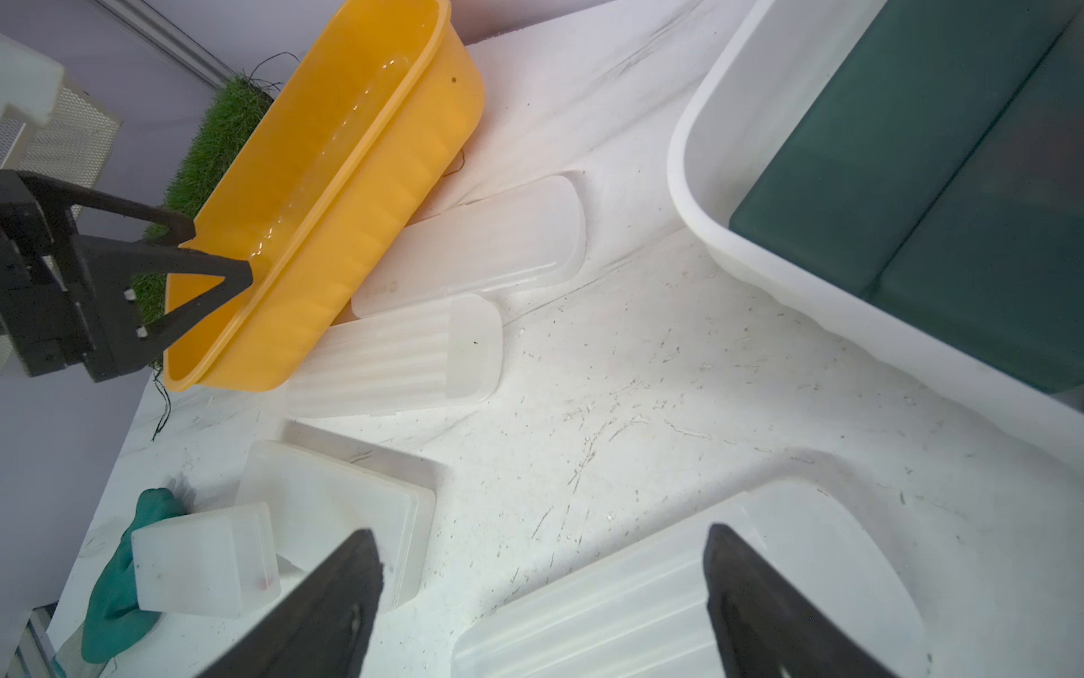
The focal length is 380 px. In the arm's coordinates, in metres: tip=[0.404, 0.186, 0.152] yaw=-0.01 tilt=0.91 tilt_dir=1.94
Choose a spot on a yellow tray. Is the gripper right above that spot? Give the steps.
Yellow tray: at (359, 175)
Going straight down, the gripper lands at: (641, 517)
Gap right in the image ≈ -0.171 m
Gap up in the image ≈ 0.213 m
Image right, in the arm's axes = (cos(yaw), sin(yaw)) = (cos(-0.01), sin(-0.01)) = (1.000, -0.010)
Image up, in the arm's axes = (-sin(yaw), cos(yaw)) = (0.010, 1.000)
Move = gap right × image right + gap up × image up = -0.171 × (1.000, -0.010) + 0.213 × (0.010, 1.000) = (-0.169, 0.215) m
Target = tip + move = (0.404, 0.186) + (-0.169, 0.215) = (0.235, 0.401) m
Length of the move = √((-0.169)² + 0.215²) = 0.273 m
Lined up (within 0.02 m)? 0.273 ≥ 0.02, so no
